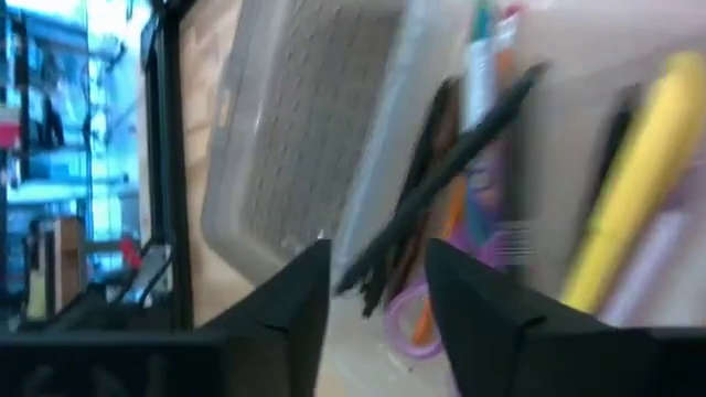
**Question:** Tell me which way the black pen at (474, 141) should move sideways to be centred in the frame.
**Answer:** Left.

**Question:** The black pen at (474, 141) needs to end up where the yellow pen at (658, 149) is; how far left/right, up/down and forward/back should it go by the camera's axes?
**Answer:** 5.0 cm right, 1.0 cm down and 4.7 cm back.

